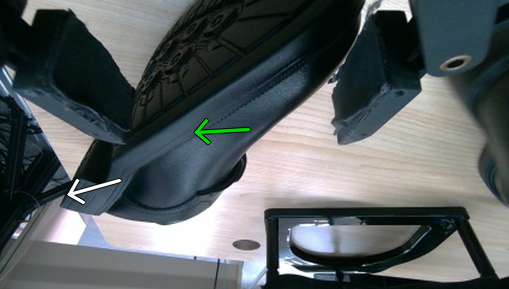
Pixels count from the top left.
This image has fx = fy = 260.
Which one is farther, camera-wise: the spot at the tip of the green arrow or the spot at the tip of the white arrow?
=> The spot at the tip of the white arrow
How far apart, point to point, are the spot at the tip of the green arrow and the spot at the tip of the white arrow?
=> About 5.9 inches
